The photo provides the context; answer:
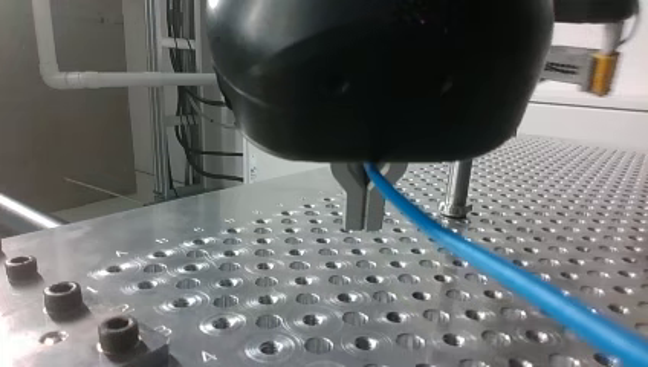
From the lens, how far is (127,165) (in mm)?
2520

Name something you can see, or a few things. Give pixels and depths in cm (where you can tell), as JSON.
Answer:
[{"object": "blue cable", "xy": [489, 265]}, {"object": "short metal post", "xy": [459, 187], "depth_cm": 26.7}]

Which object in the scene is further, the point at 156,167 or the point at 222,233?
the point at 156,167

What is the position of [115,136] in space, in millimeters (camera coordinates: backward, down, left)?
(-2439, -321, 1120)

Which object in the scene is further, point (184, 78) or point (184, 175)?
point (184, 175)

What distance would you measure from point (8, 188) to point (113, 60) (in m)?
0.791

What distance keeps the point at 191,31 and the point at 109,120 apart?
834 mm

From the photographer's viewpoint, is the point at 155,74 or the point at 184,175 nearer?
the point at 155,74

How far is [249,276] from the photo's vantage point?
0.180m

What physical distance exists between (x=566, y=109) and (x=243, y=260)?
3.449 feet

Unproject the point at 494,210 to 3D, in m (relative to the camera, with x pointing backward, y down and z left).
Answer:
(-0.288, 0.008, -0.102)

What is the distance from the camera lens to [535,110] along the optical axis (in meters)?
1.089

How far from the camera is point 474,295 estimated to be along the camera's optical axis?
17.5 cm

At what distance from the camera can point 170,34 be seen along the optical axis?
181.0 centimetres

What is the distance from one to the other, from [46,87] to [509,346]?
8.121 ft

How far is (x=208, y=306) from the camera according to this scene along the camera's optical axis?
0.156 metres

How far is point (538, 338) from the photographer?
0.492ft

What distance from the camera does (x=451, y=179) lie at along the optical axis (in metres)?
0.269
